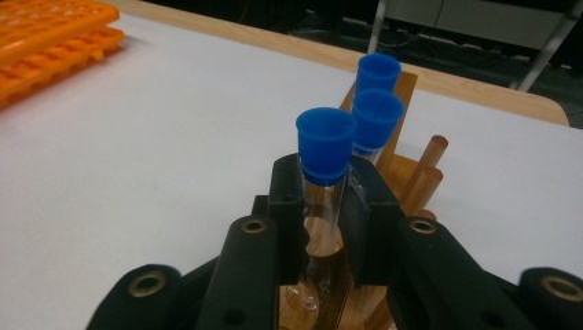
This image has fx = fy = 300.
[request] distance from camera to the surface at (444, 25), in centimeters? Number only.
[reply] 142.3
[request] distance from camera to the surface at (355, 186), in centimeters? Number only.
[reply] 8.4
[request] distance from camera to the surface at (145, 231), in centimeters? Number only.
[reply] 20.2
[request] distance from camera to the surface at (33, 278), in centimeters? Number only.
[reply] 17.7
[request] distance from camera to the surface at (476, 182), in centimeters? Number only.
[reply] 24.4
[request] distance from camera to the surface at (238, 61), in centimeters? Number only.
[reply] 36.7
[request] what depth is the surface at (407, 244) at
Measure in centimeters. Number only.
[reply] 6.6
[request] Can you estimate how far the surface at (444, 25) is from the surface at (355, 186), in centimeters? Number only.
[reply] 166.7
